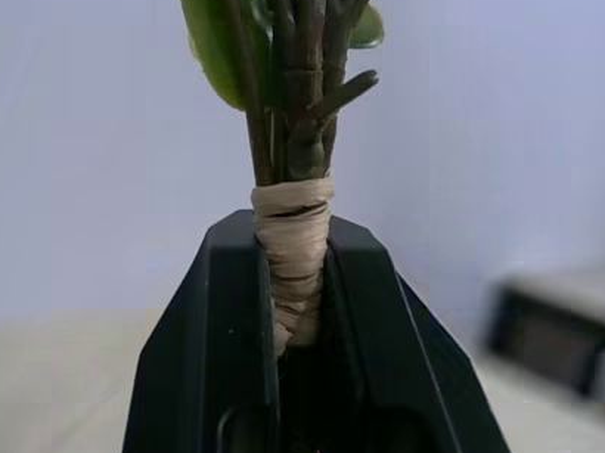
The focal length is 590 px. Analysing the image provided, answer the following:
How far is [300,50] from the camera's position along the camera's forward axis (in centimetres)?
7.0

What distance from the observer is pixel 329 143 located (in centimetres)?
7.6

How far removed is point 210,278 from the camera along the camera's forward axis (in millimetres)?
67

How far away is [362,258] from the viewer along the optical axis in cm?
7.6

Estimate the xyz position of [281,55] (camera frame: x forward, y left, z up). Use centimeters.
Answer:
(7.1, 0.3, 2.1)

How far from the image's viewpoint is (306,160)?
0.238 ft

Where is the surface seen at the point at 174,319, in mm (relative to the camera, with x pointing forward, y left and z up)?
(65, 14, -10)

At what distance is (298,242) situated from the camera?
7.4 centimetres

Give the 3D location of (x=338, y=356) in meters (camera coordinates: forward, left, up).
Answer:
(0.067, -0.004, -0.015)

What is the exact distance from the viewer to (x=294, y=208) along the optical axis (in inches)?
2.89

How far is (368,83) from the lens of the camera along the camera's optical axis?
0.080 meters

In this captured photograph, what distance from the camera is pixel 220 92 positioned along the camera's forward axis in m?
0.075
